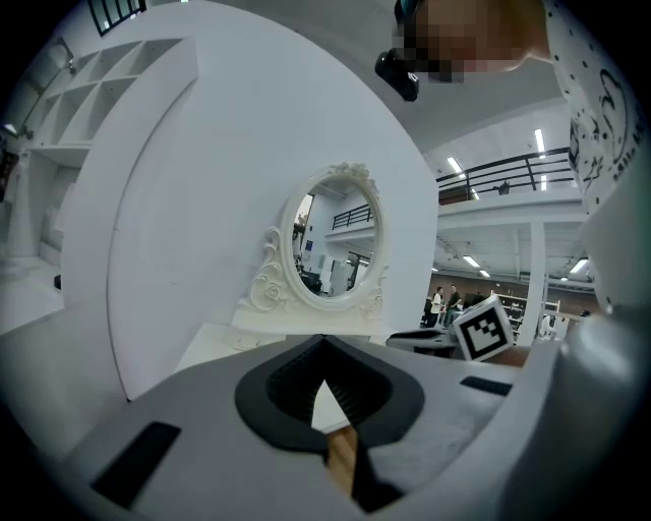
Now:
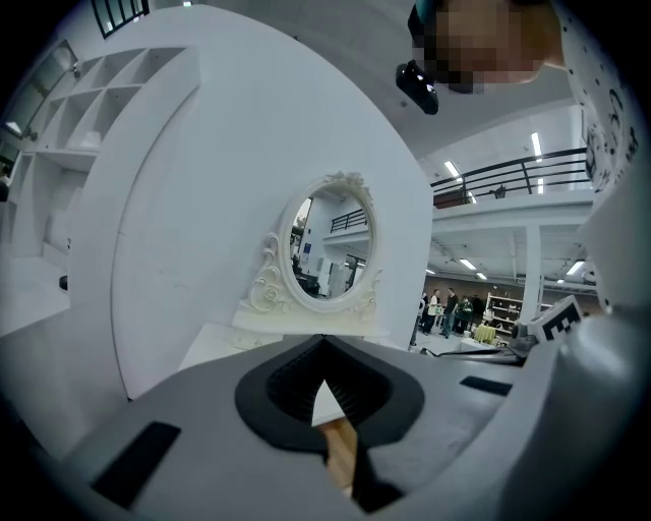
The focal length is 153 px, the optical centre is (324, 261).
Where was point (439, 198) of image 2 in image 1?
[443, 195]
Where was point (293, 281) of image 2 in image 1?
[296, 278]
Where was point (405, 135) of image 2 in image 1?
[407, 131]
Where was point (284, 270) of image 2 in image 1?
[286, 266]
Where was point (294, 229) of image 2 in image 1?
[296, 226]
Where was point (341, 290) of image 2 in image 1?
[343, 288]
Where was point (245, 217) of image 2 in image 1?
[245, 210]
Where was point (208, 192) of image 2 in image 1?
[205, 185]
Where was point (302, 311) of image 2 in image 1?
[305, 310]
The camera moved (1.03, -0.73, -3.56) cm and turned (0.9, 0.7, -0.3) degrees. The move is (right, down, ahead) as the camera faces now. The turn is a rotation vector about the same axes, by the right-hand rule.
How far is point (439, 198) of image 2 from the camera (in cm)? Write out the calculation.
Match in image 1: (443, 195)
Lens distortion: too large to triangulate
Estimated depth ≈ 302.3 cm
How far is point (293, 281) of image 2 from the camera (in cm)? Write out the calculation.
Match in image 1: (296, 278)
Lens distortion: small
Corrected for the turn = (296, 278) rotated by (-0.9, -0.7, 0.3) degrees = (294, 280)
Disparity in x = 294 - 293 = 1 px, too small to triangulate
Estimated depth ≈ 62.8 cm
